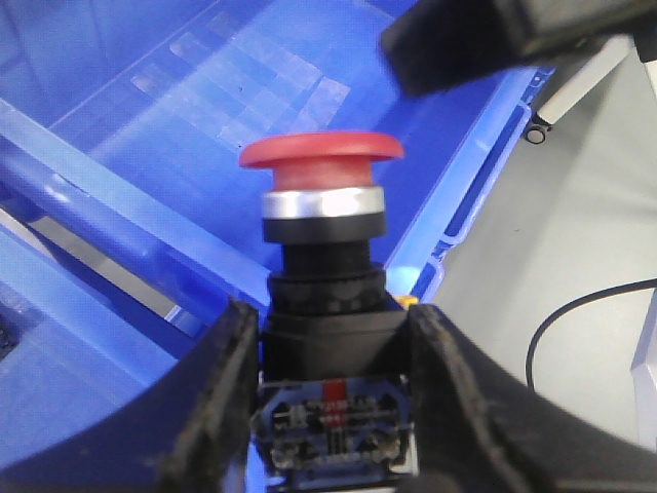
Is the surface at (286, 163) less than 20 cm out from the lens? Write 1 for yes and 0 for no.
1
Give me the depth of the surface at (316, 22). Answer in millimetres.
~554 mm
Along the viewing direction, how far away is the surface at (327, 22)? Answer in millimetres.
~557 mm
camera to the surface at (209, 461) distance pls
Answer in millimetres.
~80 mm
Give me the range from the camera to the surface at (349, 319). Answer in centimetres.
~11.4 cm
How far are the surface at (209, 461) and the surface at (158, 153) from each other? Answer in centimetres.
~38.9 cm
